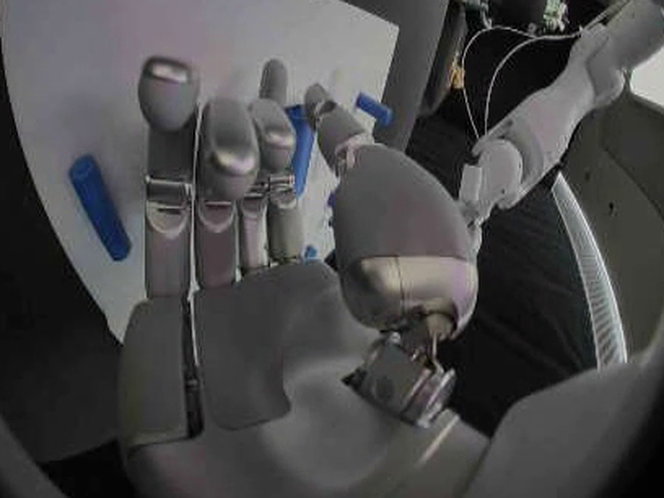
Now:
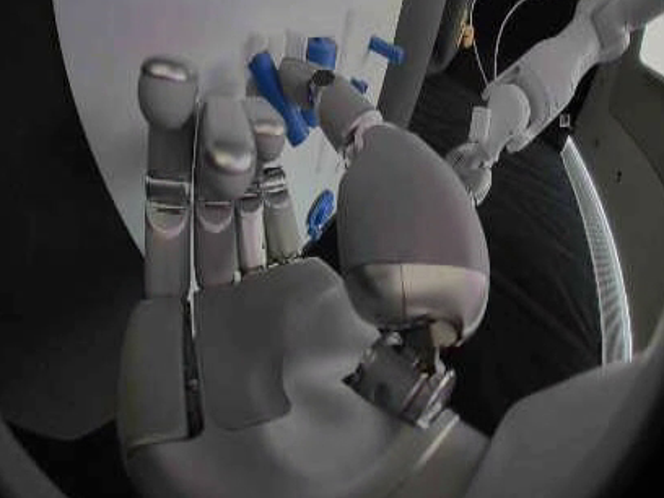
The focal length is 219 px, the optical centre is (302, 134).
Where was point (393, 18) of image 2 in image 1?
[381, 73]
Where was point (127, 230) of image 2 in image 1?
[93, 291]
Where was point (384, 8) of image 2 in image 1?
[373, 63]
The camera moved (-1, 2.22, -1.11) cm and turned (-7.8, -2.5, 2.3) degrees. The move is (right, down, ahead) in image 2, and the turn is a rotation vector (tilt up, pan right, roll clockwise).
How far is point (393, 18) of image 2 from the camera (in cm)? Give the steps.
In image 1: (381, 73)
Lens distortion: too large to triangulate
Estimated depth ≈ 29.2 cm
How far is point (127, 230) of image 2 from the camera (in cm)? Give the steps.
In image 1: (93, 291)
Lens distortion: too large to triangulate
Estimated depth ≈ 11.9 cm
